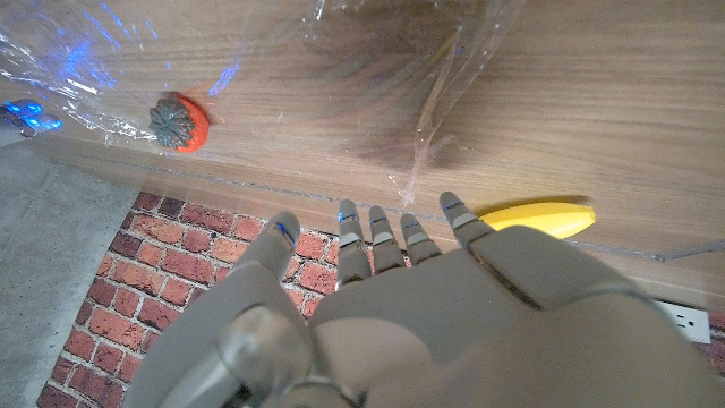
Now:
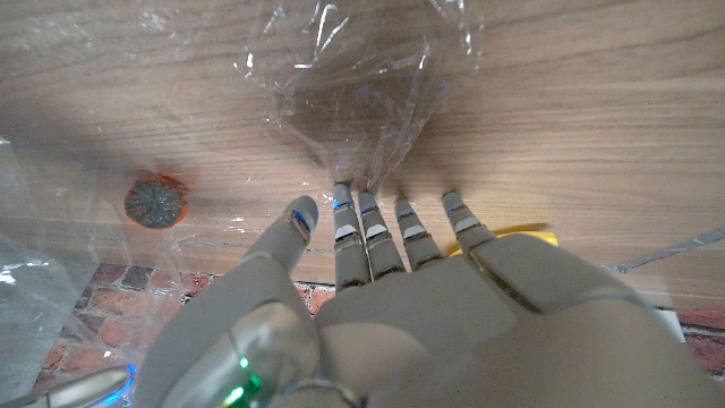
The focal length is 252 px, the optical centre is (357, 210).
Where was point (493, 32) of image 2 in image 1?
out of view
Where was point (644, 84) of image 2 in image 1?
out of view
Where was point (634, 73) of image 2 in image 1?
out of view
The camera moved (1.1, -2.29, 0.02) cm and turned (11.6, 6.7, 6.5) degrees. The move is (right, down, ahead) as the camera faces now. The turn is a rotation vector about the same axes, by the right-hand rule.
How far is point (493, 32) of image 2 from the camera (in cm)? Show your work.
Same point in image 1: out of view, so can't triangulate
Estimated depth ≈ 7.8 cm
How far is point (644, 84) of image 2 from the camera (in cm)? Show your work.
Same point in image 1: out of view, so can't triangulate
Estimated depth ≈ 8.7 cm
